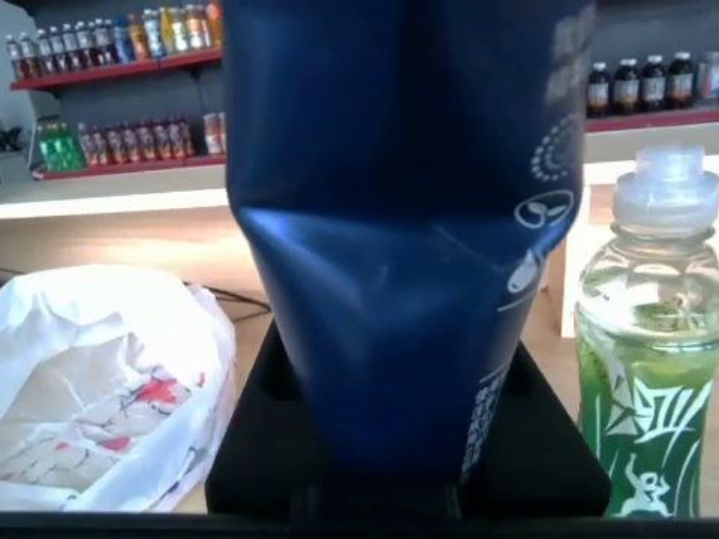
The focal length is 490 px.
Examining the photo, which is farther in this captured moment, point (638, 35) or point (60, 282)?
point (638, 35)

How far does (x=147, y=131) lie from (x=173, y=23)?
42.9 cm

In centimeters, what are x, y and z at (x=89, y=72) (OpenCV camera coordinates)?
(-111.3, -81.2, 198.0)

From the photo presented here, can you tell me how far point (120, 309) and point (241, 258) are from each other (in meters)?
0.20

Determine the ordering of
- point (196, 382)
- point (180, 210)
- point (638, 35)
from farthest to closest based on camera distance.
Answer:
point (638, 35), point (180, 210), point (196, 382)

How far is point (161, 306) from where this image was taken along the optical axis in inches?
19.06

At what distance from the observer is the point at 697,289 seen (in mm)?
206

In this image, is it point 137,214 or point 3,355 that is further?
point 137,214

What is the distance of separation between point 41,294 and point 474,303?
547mm

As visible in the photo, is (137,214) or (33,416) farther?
(137,214)

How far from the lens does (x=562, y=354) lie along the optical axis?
0.46 metres

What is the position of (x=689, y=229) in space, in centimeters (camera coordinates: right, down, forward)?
(13.6, -1.6, 20.6)

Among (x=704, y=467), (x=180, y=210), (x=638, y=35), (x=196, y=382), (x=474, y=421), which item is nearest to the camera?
(x=474, y=421)

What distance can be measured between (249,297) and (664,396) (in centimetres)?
51.8

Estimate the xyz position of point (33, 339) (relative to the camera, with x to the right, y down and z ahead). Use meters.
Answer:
(-0.340, 0.073, 0.501)

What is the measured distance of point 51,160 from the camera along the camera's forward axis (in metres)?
2.12

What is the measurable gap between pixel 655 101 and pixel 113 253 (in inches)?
66.88

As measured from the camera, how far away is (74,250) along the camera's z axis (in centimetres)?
73.2

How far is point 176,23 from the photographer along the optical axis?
189.1cm

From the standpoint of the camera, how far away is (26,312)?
0.49 metres

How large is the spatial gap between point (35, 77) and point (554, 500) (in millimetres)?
2571

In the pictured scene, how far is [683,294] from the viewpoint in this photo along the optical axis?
0.684 feet

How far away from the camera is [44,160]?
2.13 m
